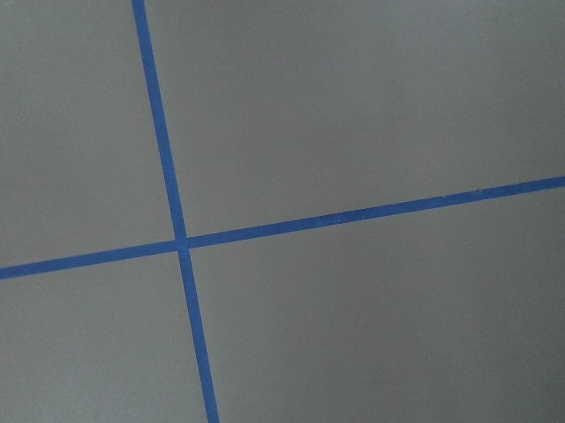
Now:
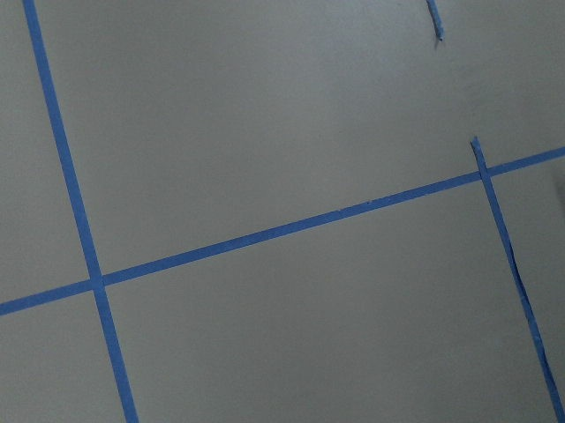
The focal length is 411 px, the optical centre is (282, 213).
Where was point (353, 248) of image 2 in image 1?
[451, 240]
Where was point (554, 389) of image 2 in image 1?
out of view
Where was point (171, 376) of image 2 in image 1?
[247, 346]
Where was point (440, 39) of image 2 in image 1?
out of view
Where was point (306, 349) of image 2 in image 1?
[386, 338]
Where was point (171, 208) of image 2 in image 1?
[263, 175]
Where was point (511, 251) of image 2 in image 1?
out of view
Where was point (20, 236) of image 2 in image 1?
[110, 188]
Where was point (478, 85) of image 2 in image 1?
out of view
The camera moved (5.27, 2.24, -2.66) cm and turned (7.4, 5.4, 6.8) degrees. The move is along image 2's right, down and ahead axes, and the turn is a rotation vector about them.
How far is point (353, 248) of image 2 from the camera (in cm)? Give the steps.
Same point in image 1: (451, 240)
Lens distortion: small
Corrected for the turn = (451, 240) rotated by (-7.4, -5.4, -6.8) degrees = (414, 274)
Parallax in x = 414 − 353 = 61 px
Pixels from centre = 414 − 282 = 132 px
Depth = (focal length × move right − pixels from centre × move ahead) / parallax = (411 × 5.27 − 132 × (-2.66)) / 61 = (2165.97 − (-351.12)) / 61 = 2517.09 / 61 = 41.3 cm
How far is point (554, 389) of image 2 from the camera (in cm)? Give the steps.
Same point in image 1: out of view, so can't triangulate
Depth by eye ≈ 42.8 cm
